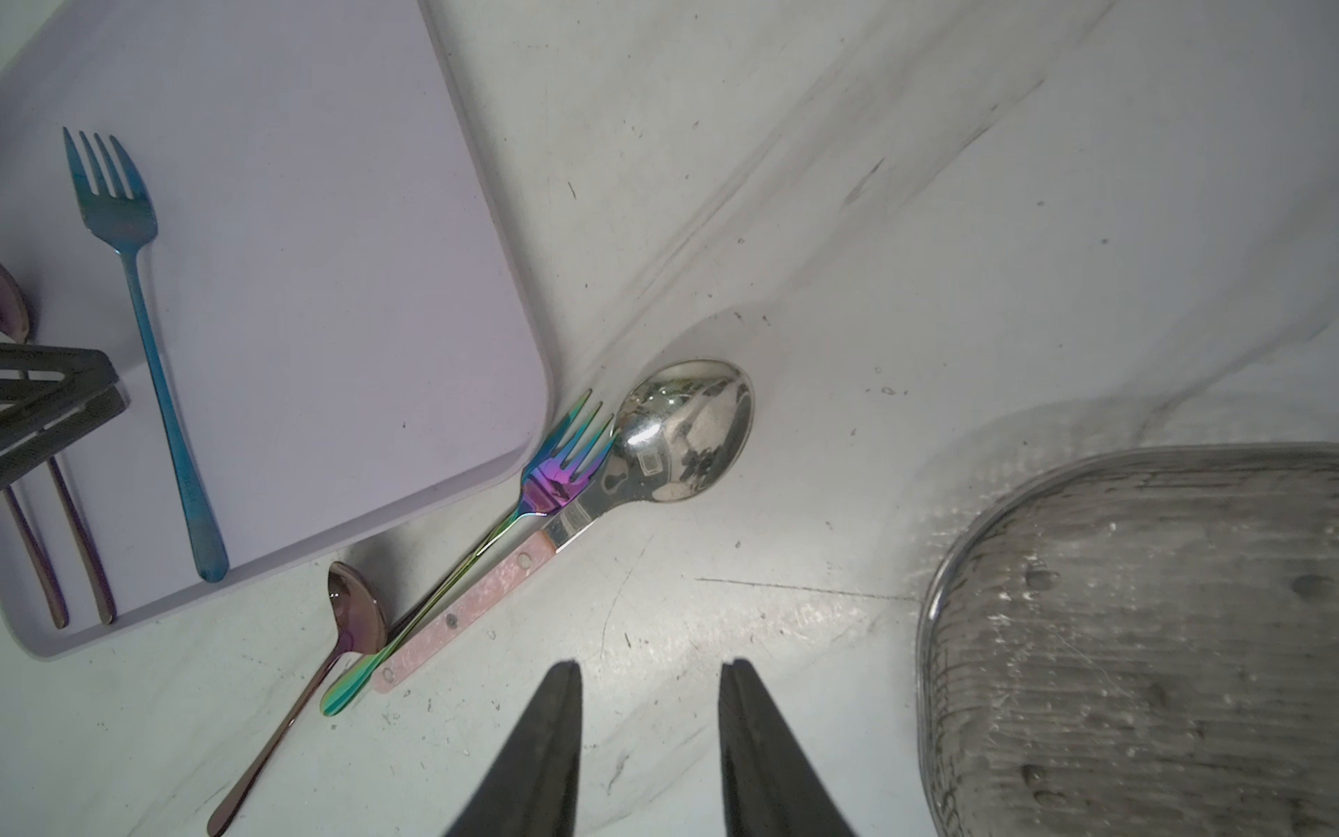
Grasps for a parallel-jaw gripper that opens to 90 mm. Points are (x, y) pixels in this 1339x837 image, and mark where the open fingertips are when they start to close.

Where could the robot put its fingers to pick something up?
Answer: [[321, 596], [411, 644]]

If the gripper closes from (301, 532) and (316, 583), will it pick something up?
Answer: Yes

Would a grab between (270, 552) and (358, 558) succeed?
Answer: No

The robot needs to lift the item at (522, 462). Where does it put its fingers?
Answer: [[303, 496], [321, 614]]

